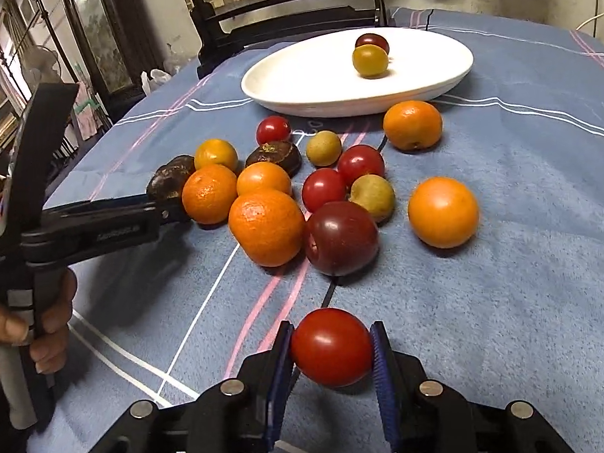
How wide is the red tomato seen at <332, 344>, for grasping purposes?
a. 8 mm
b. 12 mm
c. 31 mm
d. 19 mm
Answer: c.
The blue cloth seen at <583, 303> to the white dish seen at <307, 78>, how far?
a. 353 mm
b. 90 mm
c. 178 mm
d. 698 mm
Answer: a.
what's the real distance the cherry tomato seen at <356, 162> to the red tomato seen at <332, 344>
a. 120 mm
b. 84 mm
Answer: a.
